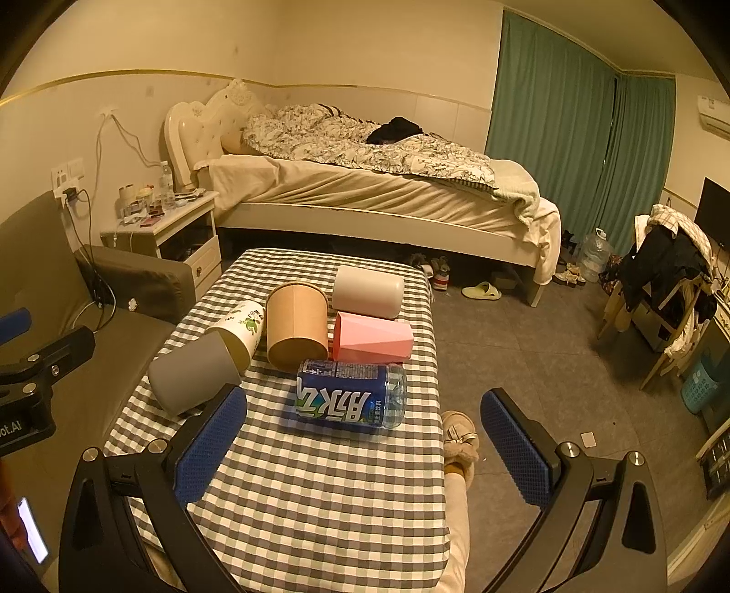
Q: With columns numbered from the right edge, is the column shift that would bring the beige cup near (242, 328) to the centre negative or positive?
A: negative
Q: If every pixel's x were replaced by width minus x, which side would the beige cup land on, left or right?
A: right
